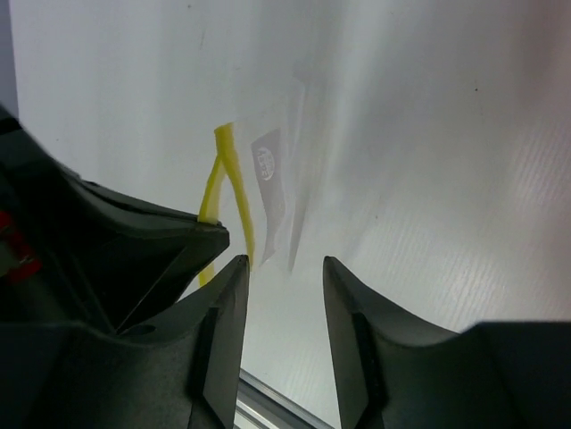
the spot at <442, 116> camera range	0.227 metres.
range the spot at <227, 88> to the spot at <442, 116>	0.180 metres.
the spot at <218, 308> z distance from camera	0.089 metres.
